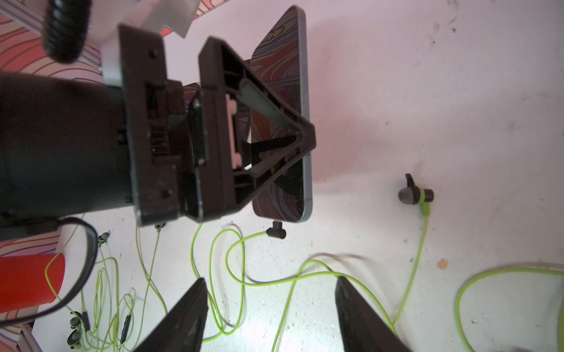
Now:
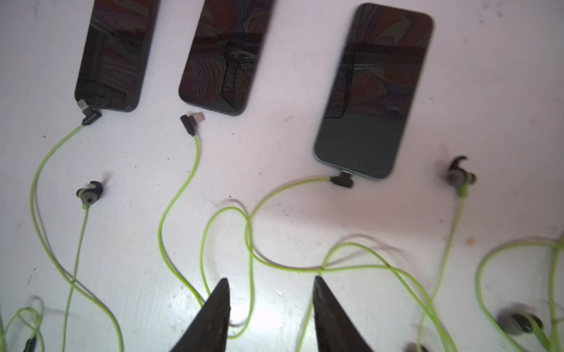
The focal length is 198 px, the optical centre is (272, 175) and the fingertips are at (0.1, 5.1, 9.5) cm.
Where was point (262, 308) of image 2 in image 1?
[251, 313]
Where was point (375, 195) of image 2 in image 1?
[337, 216]
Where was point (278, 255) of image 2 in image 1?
[262, 270]
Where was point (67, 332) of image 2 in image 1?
[144, 314]
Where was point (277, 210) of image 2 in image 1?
[262, 231]
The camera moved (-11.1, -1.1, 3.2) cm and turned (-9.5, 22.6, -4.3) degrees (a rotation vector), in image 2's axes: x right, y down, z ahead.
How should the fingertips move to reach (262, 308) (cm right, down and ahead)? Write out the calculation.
Same point in image 1: (251, 313)
Lens distortion: small
Without the rotation = (251, 313) rotated by (9.5, -22.6, 4.3) degrees = (160, 278)
Disparity in x = 160 - 262 = -102 px
Pixels from centre = 160 - 272 = -112 px
Depth = (focal length * move right - pixels from centre * move ahead) / disparity = (198 * (-11.1) - (-112) * 3.2) / (-102) = (-2197.8 - (-358.4)) / (-102) = -1839.4 / (-102) = 18.0 cm
Right of the camera ≈ -0.9 cm
Down from the camera ≈ 11.3 cm
Offset = (right, down, depth) - fingertips = (-0.9, 11.3, 18.0) - (0.1, 5.1, 9.5) = (-1.0, 6.2, 8.5) cm
Is that point where the fingertips would close? no
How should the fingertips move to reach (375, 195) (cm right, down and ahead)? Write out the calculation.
Same point in image 1: (337, 216)
Lens distortion: small
Without the rotation = (337, 216) rotated by (9.5, -22.6, 4.3) degrees = (254, 183)
Disparity in x = 254 - 375 = -121 px
Pixels from centre = 254 - 272 = -18 px
Depth = (focal length * move right - pixels from centre * move ahead) / disparity = (198 * (-11.1) - (-18) * 3.2) / (-121) = (-2197.8 - (-57.6)) / (-121) = -2140.2 / (-121) = 17.7 cm
Right of the camera ≈ 9.3 cm
Down from the camera ≈ 1.6 cm
Offset = (right, down, depth) - fingertips = (9.3, 1.6, 17.7) - (0.1, 5.1, 9.5) = (9.2, -3.5, 8.2) cm
Is that point where the fingertips would close? no
